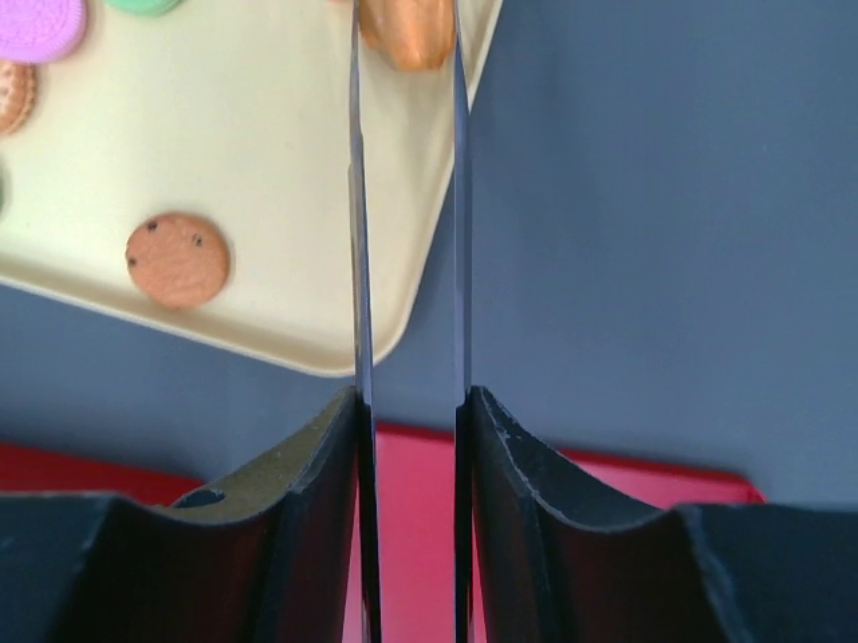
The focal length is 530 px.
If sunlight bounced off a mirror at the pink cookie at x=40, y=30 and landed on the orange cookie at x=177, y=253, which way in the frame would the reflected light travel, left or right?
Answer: Right.
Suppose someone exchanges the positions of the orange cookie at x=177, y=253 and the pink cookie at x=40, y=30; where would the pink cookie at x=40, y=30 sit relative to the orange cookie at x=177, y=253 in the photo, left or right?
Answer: Right.
